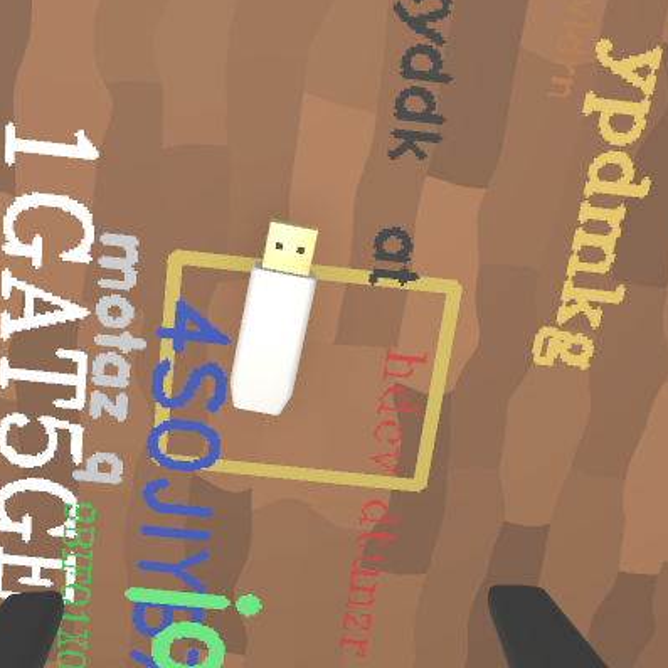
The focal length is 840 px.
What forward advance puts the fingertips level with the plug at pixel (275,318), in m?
Around 0.109 m forward.
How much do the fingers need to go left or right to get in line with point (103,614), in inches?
Maybe 2.0 in left.
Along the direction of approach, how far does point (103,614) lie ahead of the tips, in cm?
Around 11.8 cm to go.
